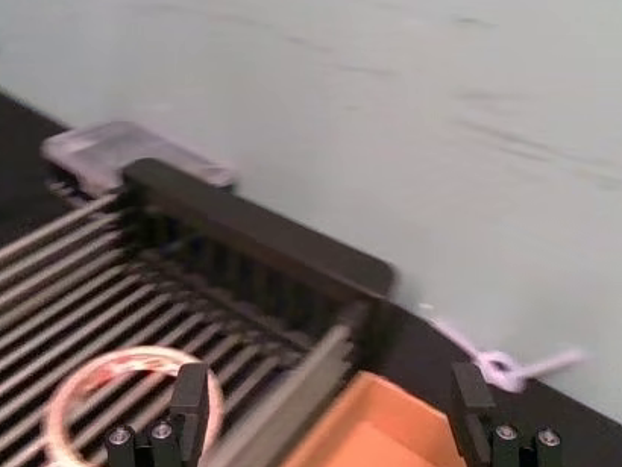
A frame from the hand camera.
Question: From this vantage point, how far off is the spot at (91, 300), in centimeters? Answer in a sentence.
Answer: Looking through the camera, the spot at (91, 300) is about 42.8 centimeters away.

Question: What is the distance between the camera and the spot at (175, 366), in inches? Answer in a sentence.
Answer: In this image, the depth of the spot at (175, 366) is roughly 15.0 inches.

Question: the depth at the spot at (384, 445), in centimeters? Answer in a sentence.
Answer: The distance between the lens and the spot at (384, 445) is 36.0 centimeters.

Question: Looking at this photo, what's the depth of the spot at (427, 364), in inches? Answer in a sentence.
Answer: The spot at (427, 364) lies at roughly 16.3 inches from the camera.

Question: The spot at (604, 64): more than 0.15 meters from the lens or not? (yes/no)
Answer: Yes.

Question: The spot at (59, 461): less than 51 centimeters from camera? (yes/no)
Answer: Yes.

